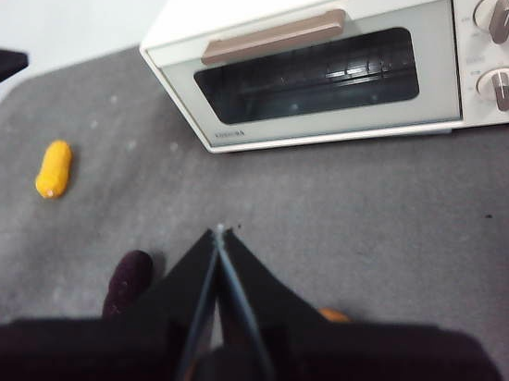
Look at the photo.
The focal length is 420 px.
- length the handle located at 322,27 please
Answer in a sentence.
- Measured along its longest side, the handle located at 322,27 is about 13.3cm.
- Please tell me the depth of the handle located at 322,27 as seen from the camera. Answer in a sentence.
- The handle located at 322,27 has a depth from the camera of 34.9cm.
